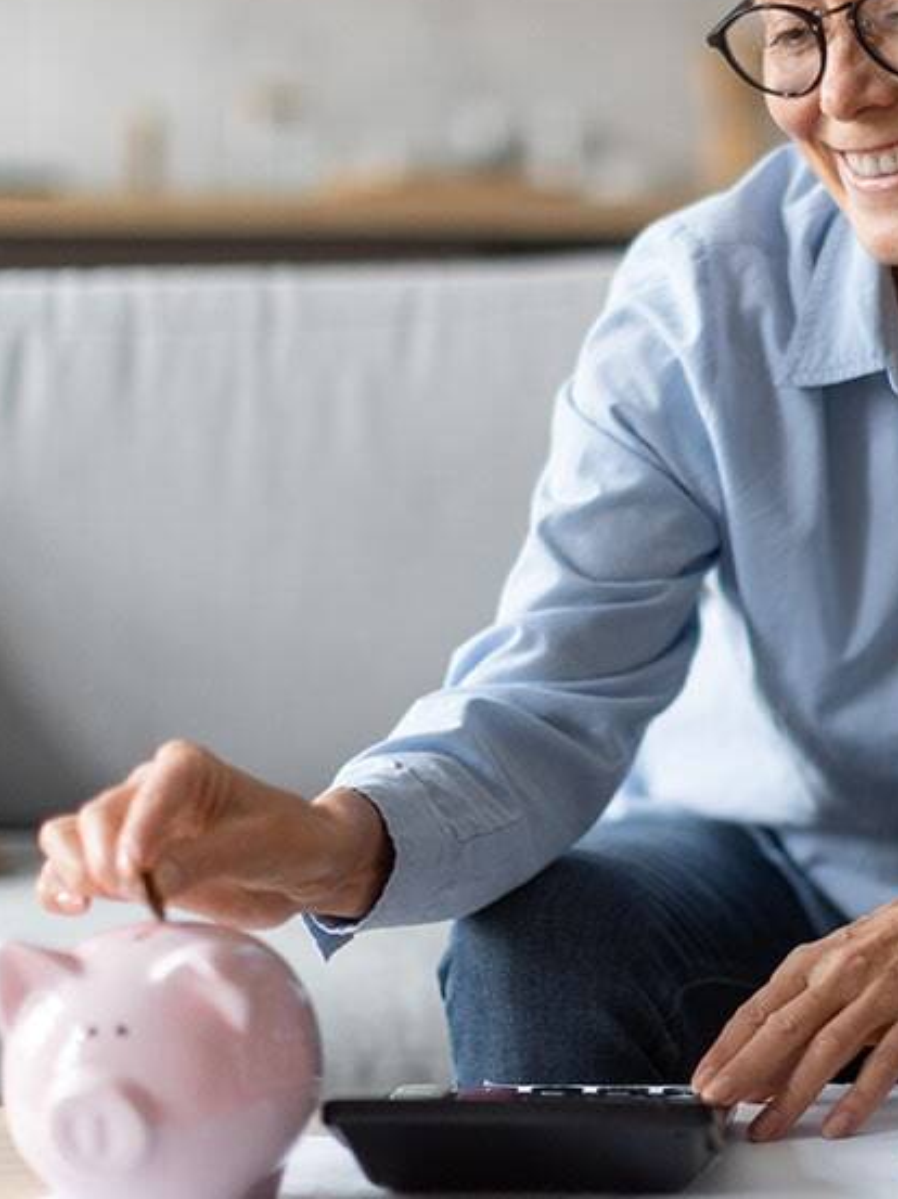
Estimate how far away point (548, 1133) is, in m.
1.201
